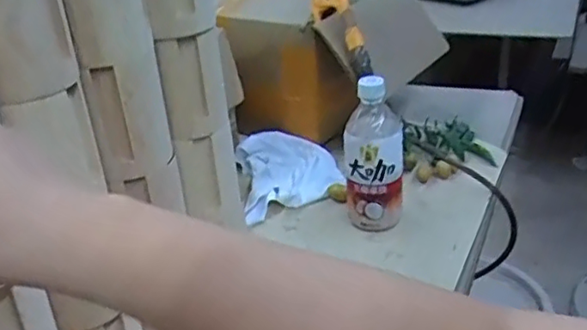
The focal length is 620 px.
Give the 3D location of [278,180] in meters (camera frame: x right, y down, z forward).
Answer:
(-0.020, 0.022, 0.849)

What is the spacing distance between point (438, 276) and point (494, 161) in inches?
9.91

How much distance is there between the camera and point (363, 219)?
2.476 feet

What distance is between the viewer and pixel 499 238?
105.8 centimetres

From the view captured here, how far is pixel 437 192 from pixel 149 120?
0.440m

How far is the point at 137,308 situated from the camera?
0.812ft

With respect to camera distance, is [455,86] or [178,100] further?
[455,86]

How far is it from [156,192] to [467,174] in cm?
44.5

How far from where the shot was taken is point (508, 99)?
1.068 m

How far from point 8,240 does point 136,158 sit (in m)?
0.281

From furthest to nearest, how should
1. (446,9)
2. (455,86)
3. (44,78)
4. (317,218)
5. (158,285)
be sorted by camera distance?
(446,9) → (455,86) → (317,218) → (44,78) → (158,285)

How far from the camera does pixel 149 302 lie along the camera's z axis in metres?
0.247

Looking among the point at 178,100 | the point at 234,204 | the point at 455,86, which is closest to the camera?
the point at 178,100

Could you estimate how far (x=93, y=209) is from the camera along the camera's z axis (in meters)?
0.255

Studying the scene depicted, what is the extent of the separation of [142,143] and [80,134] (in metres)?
0.063

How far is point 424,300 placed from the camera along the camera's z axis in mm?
268

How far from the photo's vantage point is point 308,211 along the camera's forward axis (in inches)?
31.55

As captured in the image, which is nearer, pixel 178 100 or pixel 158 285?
pixel 158 285

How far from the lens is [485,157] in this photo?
875 mm

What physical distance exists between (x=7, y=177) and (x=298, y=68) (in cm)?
66.4

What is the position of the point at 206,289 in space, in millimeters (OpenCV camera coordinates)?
(-35, 50, 249)

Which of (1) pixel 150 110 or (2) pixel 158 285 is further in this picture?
(1) pixel 150 110

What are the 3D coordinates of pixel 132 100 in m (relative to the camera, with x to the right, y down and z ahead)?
(-0.130, -0.052, 0.498)
